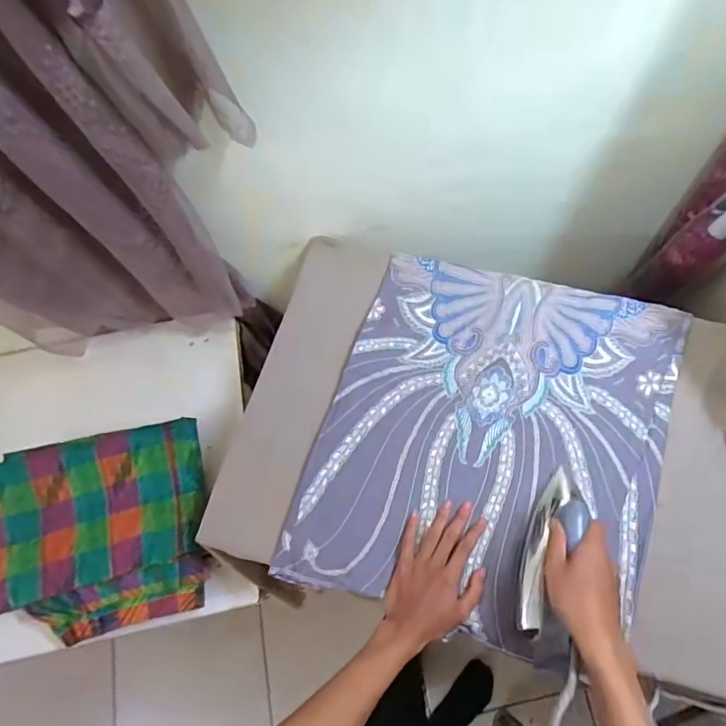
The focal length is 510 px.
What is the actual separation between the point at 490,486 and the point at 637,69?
612 mm

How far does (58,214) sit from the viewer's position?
27.50 inches

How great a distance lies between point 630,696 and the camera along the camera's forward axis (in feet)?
1.174

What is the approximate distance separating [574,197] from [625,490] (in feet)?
1.606

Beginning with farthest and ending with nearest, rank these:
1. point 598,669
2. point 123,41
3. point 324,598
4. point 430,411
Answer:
point 324,598, point 430,411, point 123,41, point 598,669

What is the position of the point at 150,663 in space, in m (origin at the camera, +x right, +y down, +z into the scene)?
(-0.541, 0.793, 1.340)

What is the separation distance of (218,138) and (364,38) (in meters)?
0.196

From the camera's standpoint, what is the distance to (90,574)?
2.379 feet

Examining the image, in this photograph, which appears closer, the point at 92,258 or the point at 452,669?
the point at 92,258

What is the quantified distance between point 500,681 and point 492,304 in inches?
39.44

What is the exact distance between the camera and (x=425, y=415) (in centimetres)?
66.9

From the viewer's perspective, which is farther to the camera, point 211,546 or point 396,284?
point 396,284

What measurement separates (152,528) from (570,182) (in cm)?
80.6

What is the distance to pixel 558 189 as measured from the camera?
81.2 cm

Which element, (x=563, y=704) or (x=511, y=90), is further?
(x=511, y=90)

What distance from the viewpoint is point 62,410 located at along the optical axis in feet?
3.678

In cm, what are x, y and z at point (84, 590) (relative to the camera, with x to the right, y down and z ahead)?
(-36.5, 31.3, 71.6)

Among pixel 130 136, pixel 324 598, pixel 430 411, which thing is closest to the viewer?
pixel 130 136

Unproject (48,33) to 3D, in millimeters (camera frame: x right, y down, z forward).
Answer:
(-254, -269, 510)

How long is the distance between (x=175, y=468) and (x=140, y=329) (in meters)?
0.267

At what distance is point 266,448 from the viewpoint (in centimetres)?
68.7

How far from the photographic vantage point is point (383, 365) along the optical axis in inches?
27.72

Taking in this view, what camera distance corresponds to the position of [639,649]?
0.644 metres
